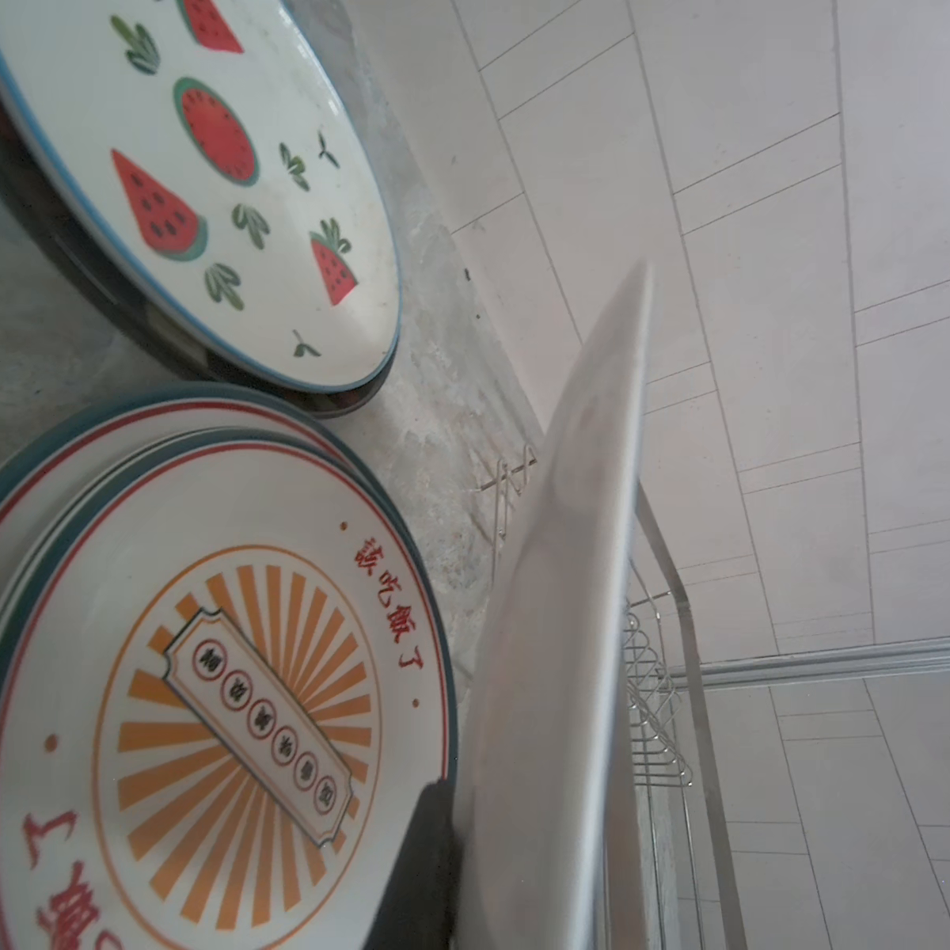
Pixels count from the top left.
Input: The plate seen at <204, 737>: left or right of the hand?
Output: left
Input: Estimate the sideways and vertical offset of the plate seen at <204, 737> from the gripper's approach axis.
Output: left 2.9 inches, down 1.4 inches
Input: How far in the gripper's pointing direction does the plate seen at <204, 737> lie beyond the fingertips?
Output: approx. 1.9 inches
